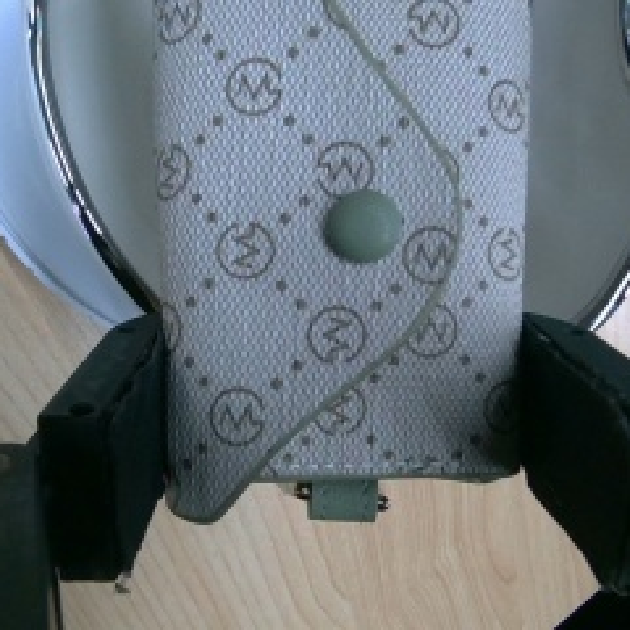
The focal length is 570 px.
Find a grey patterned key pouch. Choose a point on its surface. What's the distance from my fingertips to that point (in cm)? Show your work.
Where the fingertips would meet: at (338, 347), depth ~ 11.2 cm
Grey patterned key pouch: at (329, 98), depth ~ 7.8 cm
Ahead = object depth - fingertip depth = 7.8 - 11.2 = -3.4 cm
Right of the fingertips ~ -0.4 cm
Down from the fingertips ~ -3.6 cm
Total distance = sqrt(ahead**2 + right**2 + down**2) = sqrt((-3.4)**2 + (-0.4)**2 + (-3.6)**2) = 5.0 cm
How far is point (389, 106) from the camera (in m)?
0.078
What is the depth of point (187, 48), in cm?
7.8
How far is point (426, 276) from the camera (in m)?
0.081
